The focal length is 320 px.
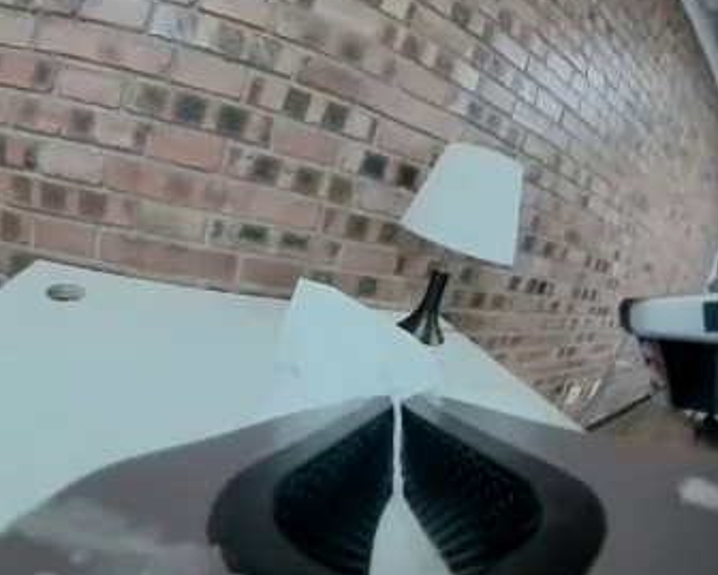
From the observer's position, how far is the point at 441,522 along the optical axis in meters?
0.091

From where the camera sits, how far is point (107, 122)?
389 mm

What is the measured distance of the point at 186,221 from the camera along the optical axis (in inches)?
19.50

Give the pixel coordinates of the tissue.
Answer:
(342, 340)

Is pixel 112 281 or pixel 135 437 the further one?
pixel 112 281

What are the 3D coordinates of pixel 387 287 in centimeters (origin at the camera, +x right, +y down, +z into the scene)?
(6.1, 0.1, 68.7)

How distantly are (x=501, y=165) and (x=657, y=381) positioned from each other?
15.19 inches

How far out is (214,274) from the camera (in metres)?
0.548

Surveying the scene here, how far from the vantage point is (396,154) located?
0.575m

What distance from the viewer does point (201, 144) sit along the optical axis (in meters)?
0.455

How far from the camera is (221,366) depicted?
1.248ft

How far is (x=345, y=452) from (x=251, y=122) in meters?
0.519

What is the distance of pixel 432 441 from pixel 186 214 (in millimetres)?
527

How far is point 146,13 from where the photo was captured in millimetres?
337

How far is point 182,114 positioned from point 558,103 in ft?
2.838

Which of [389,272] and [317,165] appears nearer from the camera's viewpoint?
[317,165]

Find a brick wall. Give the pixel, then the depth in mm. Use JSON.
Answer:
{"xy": [186, 39], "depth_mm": 377}

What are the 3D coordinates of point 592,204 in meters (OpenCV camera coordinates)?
(0.752, -0.247, 0.860)

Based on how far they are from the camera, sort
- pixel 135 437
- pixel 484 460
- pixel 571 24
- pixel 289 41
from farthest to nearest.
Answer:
pixel 571 24
pixel 289 41
pixel 135 437
pixel 484 460
